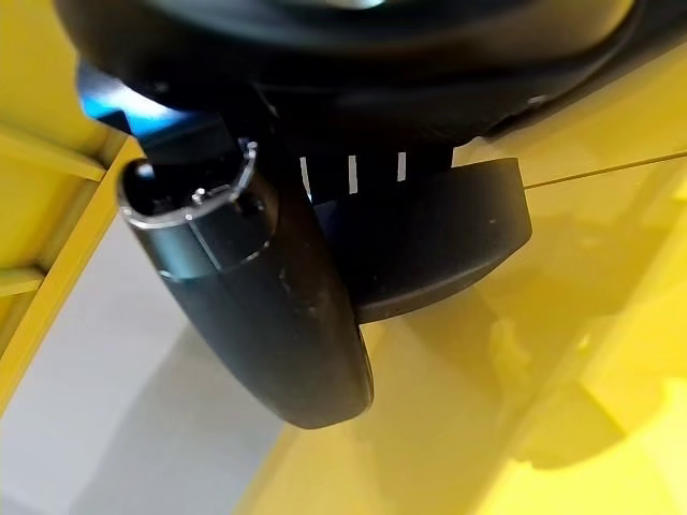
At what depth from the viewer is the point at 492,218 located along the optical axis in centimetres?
8.7

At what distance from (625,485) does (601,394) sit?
0.040m

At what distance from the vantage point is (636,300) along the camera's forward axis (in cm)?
16.4

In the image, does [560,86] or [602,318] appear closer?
[560,86]

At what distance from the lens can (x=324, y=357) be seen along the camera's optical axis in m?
0.071

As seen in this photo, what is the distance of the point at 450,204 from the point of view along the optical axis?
0.083 metres

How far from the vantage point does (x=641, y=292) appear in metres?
0.164

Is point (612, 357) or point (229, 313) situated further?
point (612, 357)

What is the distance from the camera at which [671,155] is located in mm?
185

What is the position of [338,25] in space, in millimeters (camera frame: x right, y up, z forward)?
(0, 34, 45)

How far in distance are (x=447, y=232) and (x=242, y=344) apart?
0.181 feet

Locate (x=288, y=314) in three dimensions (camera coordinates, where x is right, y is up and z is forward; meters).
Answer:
(-0.010, -0.009, 0.063)

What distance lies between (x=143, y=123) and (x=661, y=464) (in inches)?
7.72

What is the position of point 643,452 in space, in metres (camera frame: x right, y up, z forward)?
(0.123, -0.075, 0.129)

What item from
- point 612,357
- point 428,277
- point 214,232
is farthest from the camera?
point 612,357

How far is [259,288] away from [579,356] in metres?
0.191

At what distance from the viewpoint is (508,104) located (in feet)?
0.202

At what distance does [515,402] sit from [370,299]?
172 mm

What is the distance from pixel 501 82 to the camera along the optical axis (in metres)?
0.056

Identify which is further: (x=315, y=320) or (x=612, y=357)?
(x=612, y=357)

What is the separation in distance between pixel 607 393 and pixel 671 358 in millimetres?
30

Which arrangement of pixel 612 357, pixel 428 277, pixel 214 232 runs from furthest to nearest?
1. pixel 612 357
2. pixel 428 277
3. pixel 214 232

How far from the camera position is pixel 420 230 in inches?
3.18
